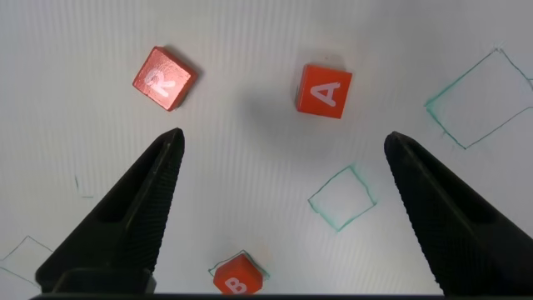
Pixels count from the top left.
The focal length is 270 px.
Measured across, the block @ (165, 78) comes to 31 mm.
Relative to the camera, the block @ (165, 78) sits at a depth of 170 mm.
